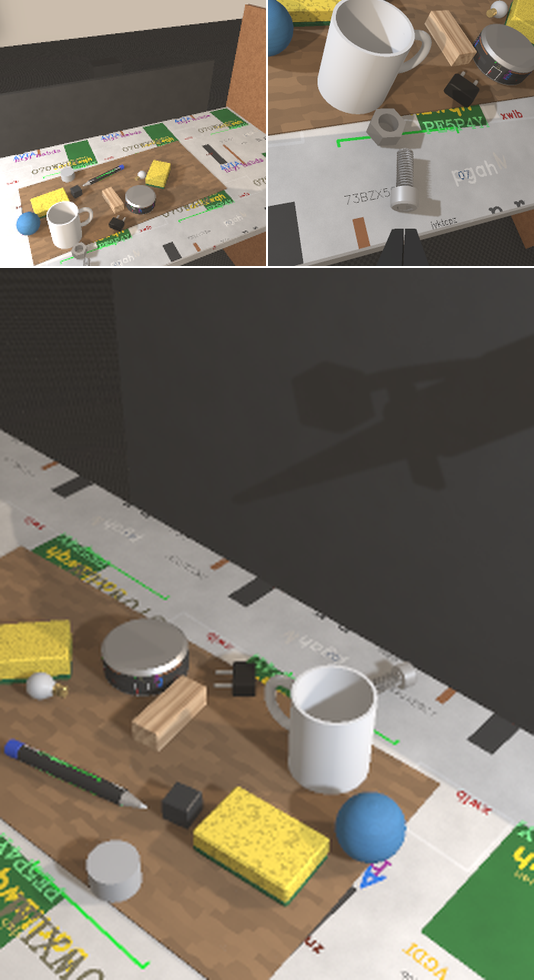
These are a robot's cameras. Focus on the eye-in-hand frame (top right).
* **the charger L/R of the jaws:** right
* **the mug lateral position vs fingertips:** left 1.7 inches
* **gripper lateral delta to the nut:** left 0.7 inches
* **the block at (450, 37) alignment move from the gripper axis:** right 2.0 inches and up 2.5 inches
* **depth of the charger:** 15.4 inches
